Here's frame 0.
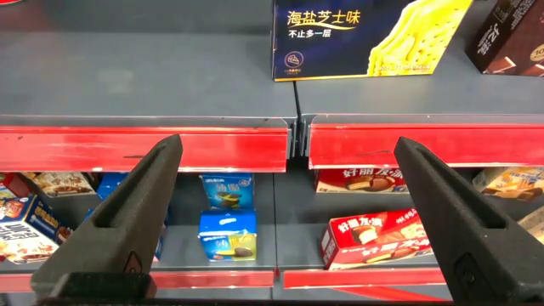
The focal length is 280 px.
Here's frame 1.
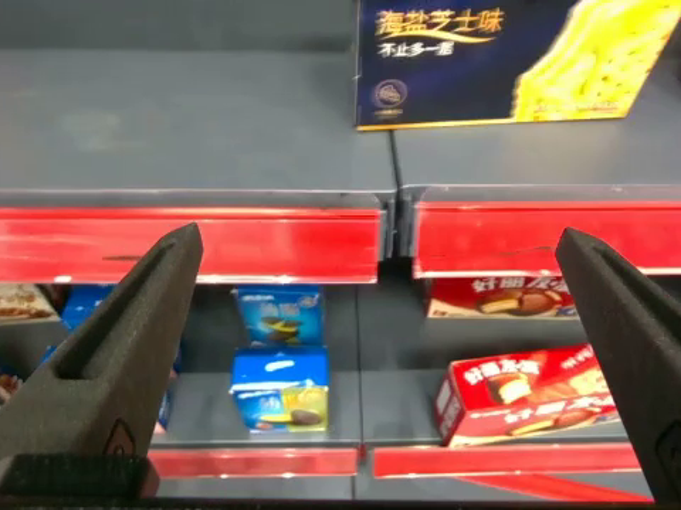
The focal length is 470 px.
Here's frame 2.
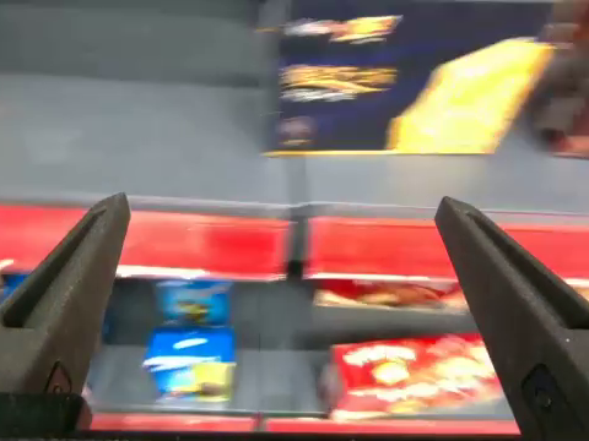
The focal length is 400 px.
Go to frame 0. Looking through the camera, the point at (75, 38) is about 30.0 centimetres away.
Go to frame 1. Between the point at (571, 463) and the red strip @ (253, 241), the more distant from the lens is the point at (571, 463).
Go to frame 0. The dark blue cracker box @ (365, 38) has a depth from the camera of 23.4 centimetres.
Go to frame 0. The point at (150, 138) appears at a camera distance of 22.2 centimetres.
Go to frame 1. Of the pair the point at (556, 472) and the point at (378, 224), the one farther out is the point at (556, 472).
